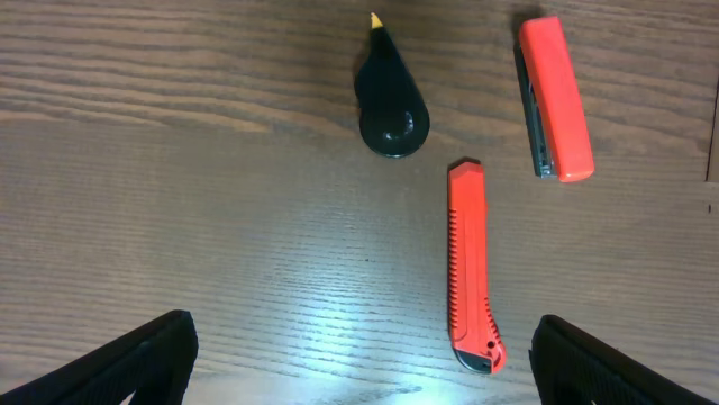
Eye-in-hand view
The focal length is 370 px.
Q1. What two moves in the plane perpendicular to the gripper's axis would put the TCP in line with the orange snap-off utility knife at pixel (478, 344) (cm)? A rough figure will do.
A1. The gripper should go 8 centimeters to the right and 13 centimeters down.

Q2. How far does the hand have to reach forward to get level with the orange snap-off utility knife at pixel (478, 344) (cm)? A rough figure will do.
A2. Close to 11 centimeters.

